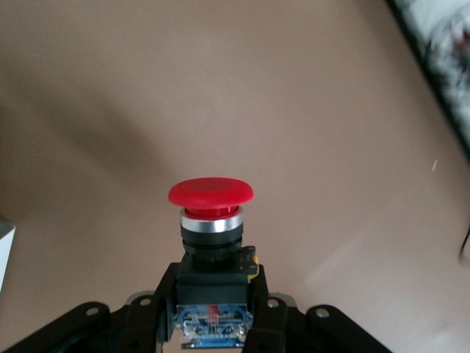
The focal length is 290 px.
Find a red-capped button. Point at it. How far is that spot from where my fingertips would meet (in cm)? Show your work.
Where the fingertips would meet: at (218, 281), depth: about 16.4 cm
Red-capped button: at (204, 196), depth: about 12.6 cm
Forward = object depth - fingertip depth = 12.6 - 16.4 = -3.8 cm
Right of the fingertips: about -0.4 cm
Down from the fingertips: about -5.1 cm
Distance = sqrt(forward^2 + right^2 + down^2) = sqrt((-3.8)^2 + (-0.4)^2 + (-5.1)^2) = 6.4 cm
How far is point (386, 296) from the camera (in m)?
0.551
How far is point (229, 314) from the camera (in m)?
0.131
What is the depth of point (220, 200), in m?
0.126
